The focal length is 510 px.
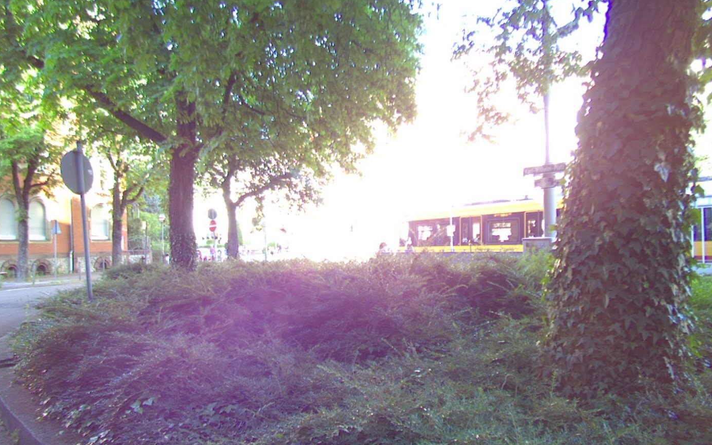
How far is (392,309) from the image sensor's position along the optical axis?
518 cm

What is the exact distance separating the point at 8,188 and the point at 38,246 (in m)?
3.73

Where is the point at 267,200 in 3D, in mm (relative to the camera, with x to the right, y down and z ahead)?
(-3980, -964, 22638)

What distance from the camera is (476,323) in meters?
5.71

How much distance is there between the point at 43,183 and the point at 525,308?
87.1ft

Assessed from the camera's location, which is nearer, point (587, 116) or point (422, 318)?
point (587, 116)

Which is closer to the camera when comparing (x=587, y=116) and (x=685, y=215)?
(x=685, y=215)

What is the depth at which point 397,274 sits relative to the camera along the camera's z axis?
5.62 m

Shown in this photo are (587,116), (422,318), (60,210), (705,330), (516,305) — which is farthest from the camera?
(60,210)

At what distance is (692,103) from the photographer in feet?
10.5

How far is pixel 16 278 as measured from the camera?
944 inches

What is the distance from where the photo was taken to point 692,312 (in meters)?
3.22

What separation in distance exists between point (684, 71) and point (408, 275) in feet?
11.8

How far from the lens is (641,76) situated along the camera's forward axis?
3308mm

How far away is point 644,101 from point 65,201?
1348 inches

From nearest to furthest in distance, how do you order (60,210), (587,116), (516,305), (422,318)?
(587,116)
(422,318)
(516,305)
(60,210)

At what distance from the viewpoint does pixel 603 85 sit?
3457 millimetres

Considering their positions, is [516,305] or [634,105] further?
[516,305]

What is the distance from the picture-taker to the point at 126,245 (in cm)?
3506

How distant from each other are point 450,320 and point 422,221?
26.3m

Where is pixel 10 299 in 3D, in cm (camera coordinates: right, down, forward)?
(-1181, 254, 1639)

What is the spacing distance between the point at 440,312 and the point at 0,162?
83.2 feet

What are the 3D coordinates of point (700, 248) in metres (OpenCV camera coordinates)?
(2.01, 0.15, 3.16)
